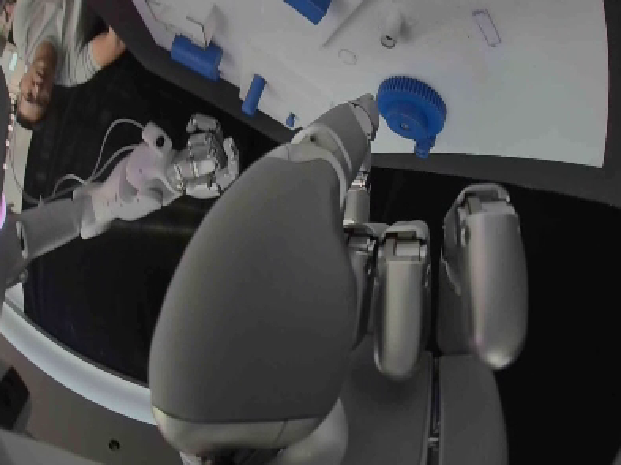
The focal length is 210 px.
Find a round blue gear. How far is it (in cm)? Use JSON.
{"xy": [410, 108], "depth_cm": 14.6}
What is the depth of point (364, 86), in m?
0.177
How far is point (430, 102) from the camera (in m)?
0.134
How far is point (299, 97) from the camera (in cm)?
23.1
